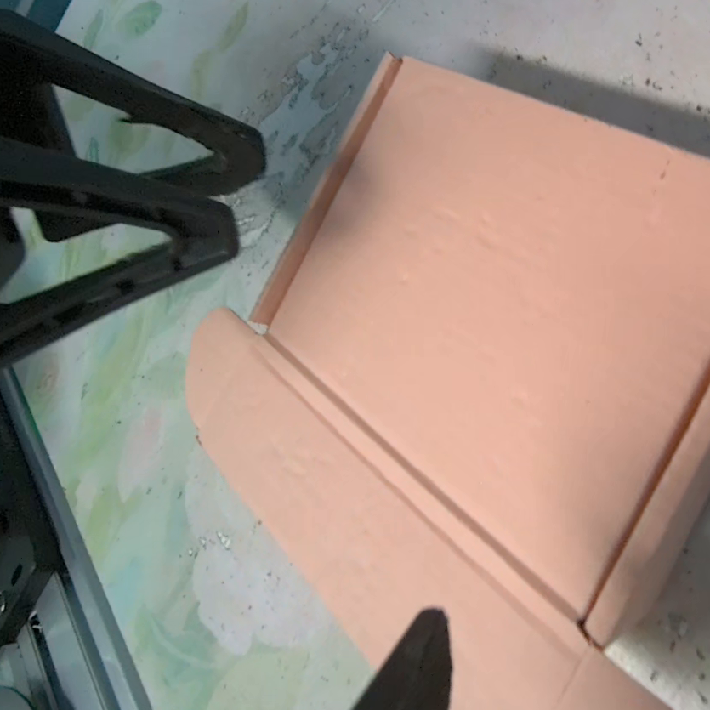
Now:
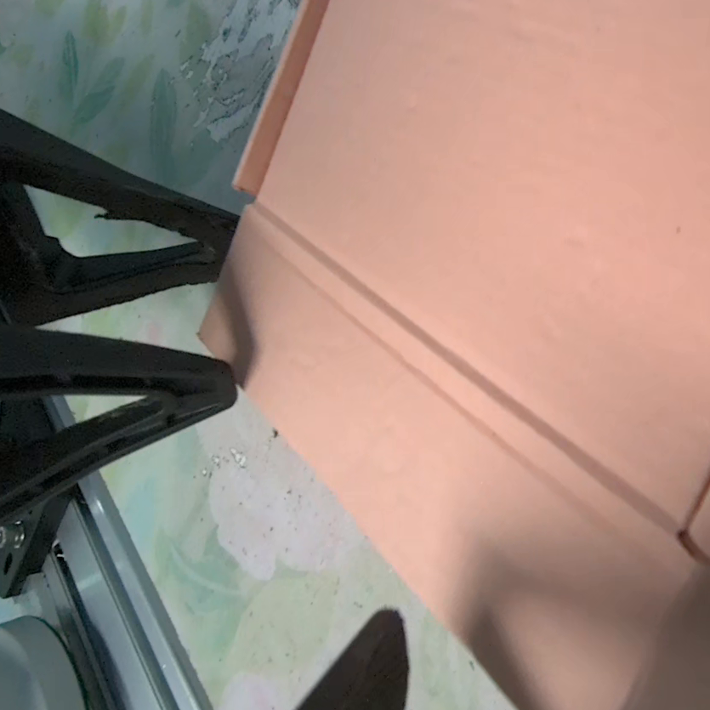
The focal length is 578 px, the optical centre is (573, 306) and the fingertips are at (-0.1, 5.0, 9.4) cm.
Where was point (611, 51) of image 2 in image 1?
[543, 267]
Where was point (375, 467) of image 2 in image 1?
[350, 561]
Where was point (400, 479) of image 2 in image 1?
[370, 572]
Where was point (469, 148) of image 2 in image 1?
[440, 319]
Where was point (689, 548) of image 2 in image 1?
[585, 635]
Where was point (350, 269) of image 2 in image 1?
[345, 398]
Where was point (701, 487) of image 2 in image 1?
[595, 590]
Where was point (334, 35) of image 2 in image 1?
[344, 211]
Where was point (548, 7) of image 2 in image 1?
[502, 225]
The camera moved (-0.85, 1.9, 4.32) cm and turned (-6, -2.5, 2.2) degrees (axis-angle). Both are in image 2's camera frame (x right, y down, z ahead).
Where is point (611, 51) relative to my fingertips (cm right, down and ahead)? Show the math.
In image 1: (543, 267)
Lens distortion: small
Without the rotation = (543, 267) rotated by (6, 2.5, -2.2) degrees = (565, 206)
Disparity in y = 206 − 51 = 155 px
Pixels from centre = 206 − 306 = -100 px
Depth = (focal length × move down − pixels from centre × move ahead) ÷ disparity = (578 × 1.9 − (-100) × 4.32) ÷ 155 = (1098.2 − (-432)) ÷ 155 = 1530.2 ÷ 155 = 9.9 cm
Right of the camera ≈ 0.7 cm
Down from the camera ≈ -4.1 cm
From the fingertips = (right, down, depth) − fingertips = (0.7, -4.1, 9.9) − (-0.1, 5.0, 9.4) = (0.8, -9.1, 0.5) cm
Is that point where the fingertips would close? no
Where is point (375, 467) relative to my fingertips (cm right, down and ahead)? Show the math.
In image 1: (350, 561)
Lens distortion: small, but non-square pixels can throw off triangulation
Depth ≈ 12.0 cm
Right of the camera ≈ -4.1 cm
Down from the camera ≈ 3.1 cm
From the fingertips = (right, down, depth) − fingertips = (-4.1, 3.1, 12.0) − (-0.1, 5.0, 9.4) = (-4.0, -1.9, 2.6) cm
Is that point where the fingertips would close? no
